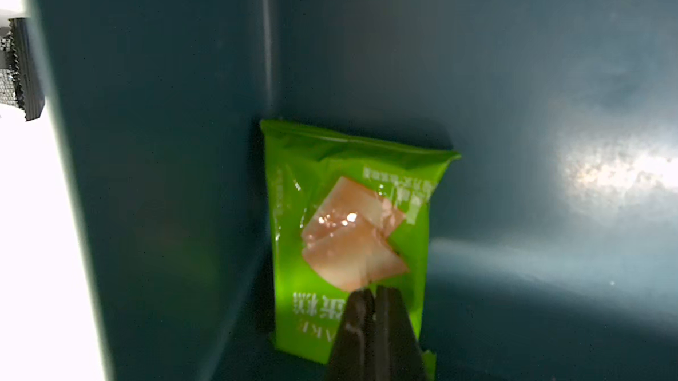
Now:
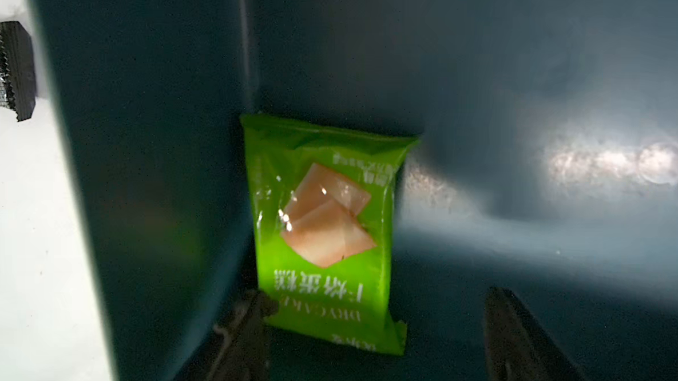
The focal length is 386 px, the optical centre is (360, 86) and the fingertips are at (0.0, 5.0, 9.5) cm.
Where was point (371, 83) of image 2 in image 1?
[404, 91]
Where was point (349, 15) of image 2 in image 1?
[382, 16]
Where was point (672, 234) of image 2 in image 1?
out of view
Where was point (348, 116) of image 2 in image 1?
[380, 126]
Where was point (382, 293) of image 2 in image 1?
[414, 322]
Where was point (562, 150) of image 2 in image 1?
[623, 169]
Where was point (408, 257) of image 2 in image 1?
[441, 283]
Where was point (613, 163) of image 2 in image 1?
out of view
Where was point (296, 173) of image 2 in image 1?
[321, 186]
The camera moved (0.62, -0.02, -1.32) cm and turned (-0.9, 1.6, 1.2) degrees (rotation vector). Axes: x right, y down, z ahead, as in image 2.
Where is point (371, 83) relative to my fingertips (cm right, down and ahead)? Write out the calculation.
Same point in image 1: (404, 91)
Lens distortion: small
With the camera's turn undone = (404, 91) rotated by (0.9, -1.6, -1.2) degrees = (393, 84)
Parallax in x = 393 − 371 = 22 px
Pixels from centre = 393 − 360 = 33 px
Depth = (focal length × move right − pixels from centre × move ahead) / parallax = (386 × 0.62 − 33 × (-1.32)) / 22 = (239.32 − (-43.56)) / 22 = 282.88 / 22 = 12.9 cm
Right of the camera = (x − centre x) × depth / focal length = (371 − 360) × 12.9 / 386 = 0.4 cm
Down from the camera = (y − centre y) × depth / focal length = (83 − 86) × 12.9 / 386 = -0.1 cm
From the fingertips = (right, down, depth) − fingertips = (0.4, -0.1, 12.9) − (0.0, 5.0, 9.5) = (0.4, -5.1, 3.4) cm
Would the fingertips close on that exact spot? no
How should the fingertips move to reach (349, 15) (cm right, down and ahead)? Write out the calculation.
Same point in image 1: (382, 16)
Lens distortion: small
With the camera's turn undone = (382, 16) rotated by (0.9, -1.6, -1.2) degrees = (370, 9)
Parallax in x = 370 − 349 = 21 px
Pixels from centre = 370 − 360 = 10 px
Depth = (focal length × move right − pixels from centre × move ahead) / parallax = (386 × 0.62 − 10 × (-1.32)) / 21 = (239.32 − (-13.2)) / 21 = 252.52 / 21 = 12.0 cm
Right of the camera = (x − centre x) × depth / focal length = (349 − 360) × 12.0 / 386 = -0.3 cm
Down from the camera = (y − centre y) × depth / focal length = (15 − 86) × 12.0 / 386 = -2.2 cm
From the fingertips = (right, down, depth) − fingertips = (-0.3, -2.2, 12.0) − (0.0, 5.0, 9.5) = (-0.3, -7.2, 2.5) cm
Would the fingertips close on that exact spot? no
